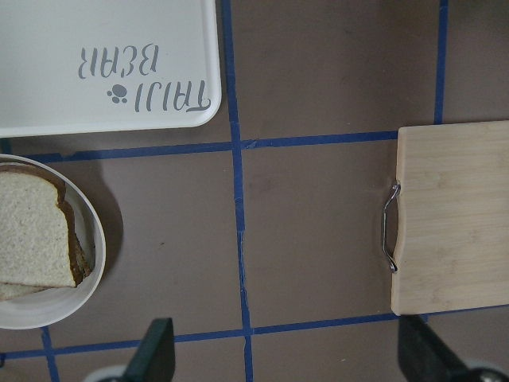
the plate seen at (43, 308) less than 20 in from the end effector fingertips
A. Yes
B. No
A
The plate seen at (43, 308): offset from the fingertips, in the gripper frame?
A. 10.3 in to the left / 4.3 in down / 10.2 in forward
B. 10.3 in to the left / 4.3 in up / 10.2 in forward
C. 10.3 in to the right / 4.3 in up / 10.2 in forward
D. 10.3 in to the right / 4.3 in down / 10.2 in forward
A
